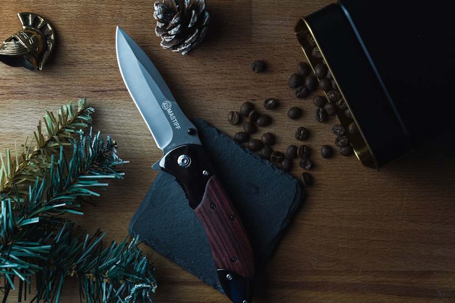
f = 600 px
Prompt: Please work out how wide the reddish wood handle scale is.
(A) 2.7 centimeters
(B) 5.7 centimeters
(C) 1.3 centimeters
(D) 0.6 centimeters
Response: A

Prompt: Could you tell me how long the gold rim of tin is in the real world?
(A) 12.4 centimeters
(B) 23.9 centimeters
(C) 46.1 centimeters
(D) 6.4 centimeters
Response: A

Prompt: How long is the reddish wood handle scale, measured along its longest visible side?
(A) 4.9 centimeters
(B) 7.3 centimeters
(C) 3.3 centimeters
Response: B

